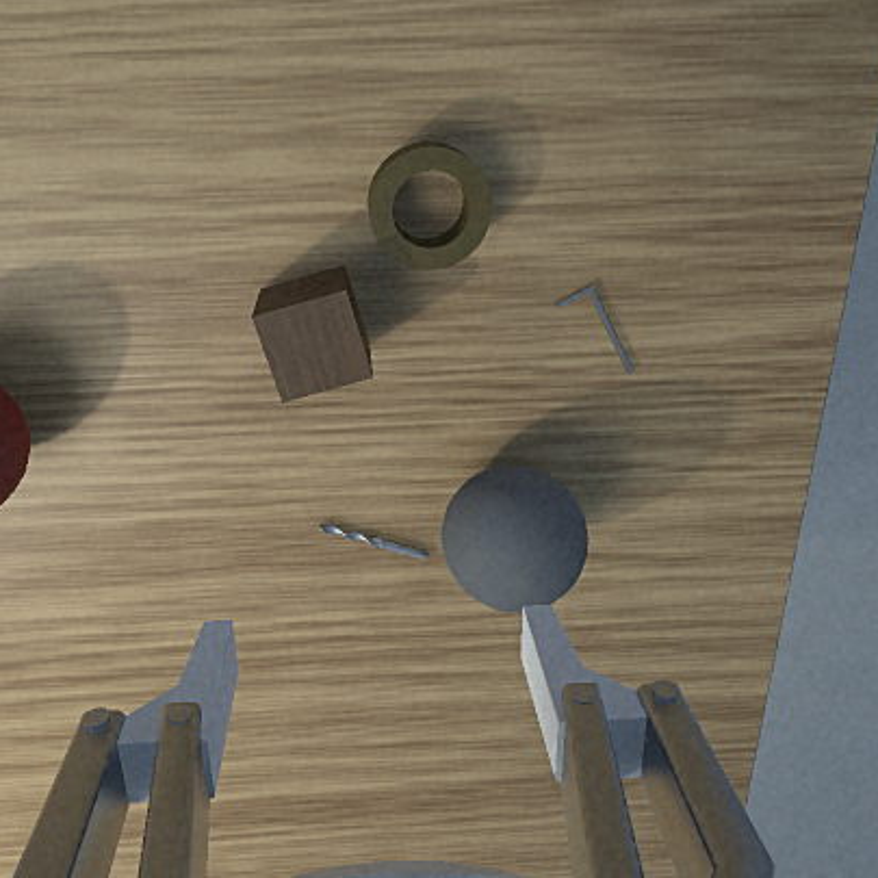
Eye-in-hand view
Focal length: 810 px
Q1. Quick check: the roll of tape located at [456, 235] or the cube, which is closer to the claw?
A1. cube

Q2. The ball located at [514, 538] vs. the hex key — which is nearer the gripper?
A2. ball

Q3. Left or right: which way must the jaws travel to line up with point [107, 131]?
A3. left

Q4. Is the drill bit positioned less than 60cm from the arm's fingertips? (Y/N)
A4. Y

